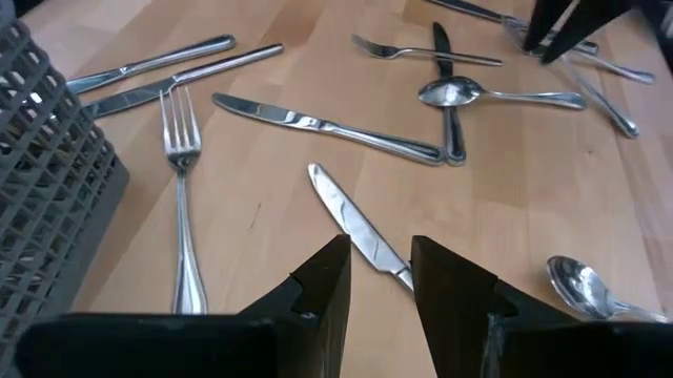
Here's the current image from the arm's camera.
If the gripper must move toward the fork seen at column 184, row 200, should it shift left or right in the camera image?
Answer:
Left
If the knife seen at column 357, row 225 and the fork seen at column 184, row 200 were packed into a tray keeping their left-to-right order from the photo, which end would the knife seen at column 357, row 225 go in, left or right?
Answer:
Right
